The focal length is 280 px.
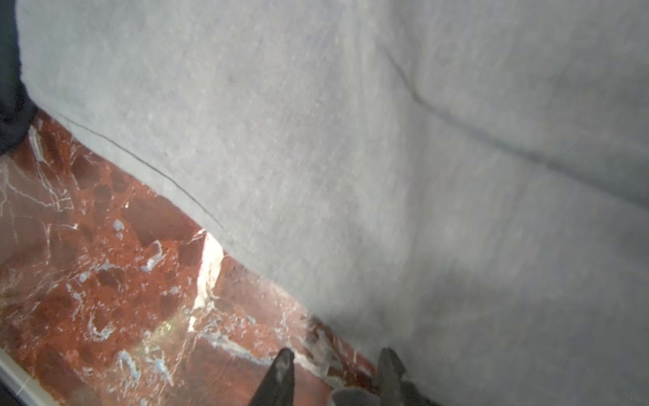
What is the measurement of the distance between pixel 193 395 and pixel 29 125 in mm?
157

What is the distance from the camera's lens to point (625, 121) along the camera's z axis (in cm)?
7.4

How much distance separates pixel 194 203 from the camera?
0.120m

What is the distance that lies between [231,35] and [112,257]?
0.366 ft

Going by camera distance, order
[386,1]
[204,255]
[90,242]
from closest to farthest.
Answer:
[386,1]
[204,255]
[90,242]

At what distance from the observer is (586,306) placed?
77 millimetres

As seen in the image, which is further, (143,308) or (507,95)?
(143,308)

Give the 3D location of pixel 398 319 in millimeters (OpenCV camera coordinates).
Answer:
(25, 37, 94)

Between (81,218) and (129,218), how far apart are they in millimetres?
32

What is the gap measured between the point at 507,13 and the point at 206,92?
0.110 m

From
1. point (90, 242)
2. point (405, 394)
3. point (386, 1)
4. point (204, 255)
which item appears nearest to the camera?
point (405, 394)

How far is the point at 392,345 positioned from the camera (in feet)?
0.312

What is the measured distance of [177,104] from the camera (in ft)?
0.398

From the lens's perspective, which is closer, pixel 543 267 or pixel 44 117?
pixel 543 267

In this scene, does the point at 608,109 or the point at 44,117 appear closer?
the point at 608,109

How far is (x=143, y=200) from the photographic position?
0.425ft

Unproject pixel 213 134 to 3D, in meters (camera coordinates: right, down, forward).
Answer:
(-0.046, -0.026, 0.116)

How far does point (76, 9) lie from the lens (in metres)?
0.134

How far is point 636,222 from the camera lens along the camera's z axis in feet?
0.244

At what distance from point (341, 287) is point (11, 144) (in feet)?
0.619

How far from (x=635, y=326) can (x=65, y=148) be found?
235mm

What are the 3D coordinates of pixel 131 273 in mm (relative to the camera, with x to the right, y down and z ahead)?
(-91, 31, 134)

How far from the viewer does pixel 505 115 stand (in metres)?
0.084
